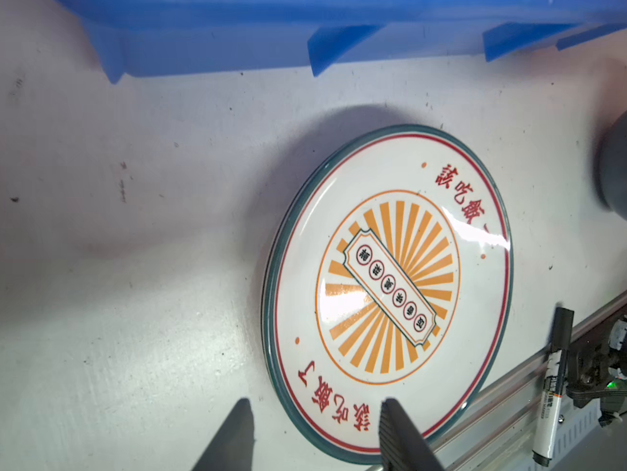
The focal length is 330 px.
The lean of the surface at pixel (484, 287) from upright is 60 degrees.
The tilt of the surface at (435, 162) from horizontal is 32 degrees.
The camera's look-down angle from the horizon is 63 degrees.
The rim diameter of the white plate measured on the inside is 0.190 meters.
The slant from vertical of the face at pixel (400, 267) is 90 degrees.
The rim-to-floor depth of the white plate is 0.019 meters.
